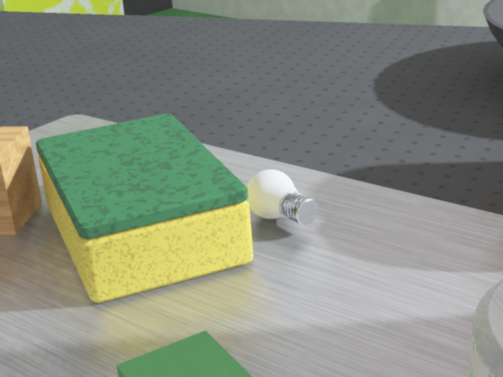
The distance from the camera to the sponge near (143, 206) is 31.0 centimetres.
The image puts the surface at (367, 228) at a depth of 35.3 centimetres.
The actual distance between the sponge near (143, 206) and the bulb near (279, 198) is close to 6.7 centimetres.
The distance between the lens and the bulb near (279, 198) is 35.2 centimetres.
A string stretched from the surface at (60, 6) to the surface at (137, 227) would measure 194.8 centimetres.
Comparing the surface at (60, 6) and the surface at (112, 173), the more distant object is the surface at (60, 6).
Looking through the camera, the surface at (123, 274) is about 31.2 centimetres away.
The estimated depth of the surface at (39, 202) from the camera is 39.8 centimetres.
